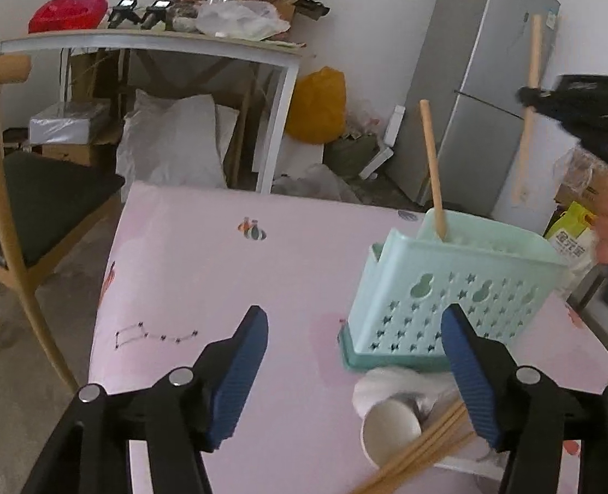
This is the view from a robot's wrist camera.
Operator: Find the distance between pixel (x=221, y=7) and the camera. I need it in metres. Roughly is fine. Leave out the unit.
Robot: 0.79
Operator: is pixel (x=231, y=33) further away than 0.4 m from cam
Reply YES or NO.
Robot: YES
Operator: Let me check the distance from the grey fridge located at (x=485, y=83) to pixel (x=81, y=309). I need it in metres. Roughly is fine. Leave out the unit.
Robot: 2.07
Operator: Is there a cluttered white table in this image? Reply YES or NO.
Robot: YES
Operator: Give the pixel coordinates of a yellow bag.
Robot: (x=319, y=105)
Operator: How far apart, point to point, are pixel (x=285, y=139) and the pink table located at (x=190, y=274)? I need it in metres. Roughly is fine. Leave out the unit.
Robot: 1.47
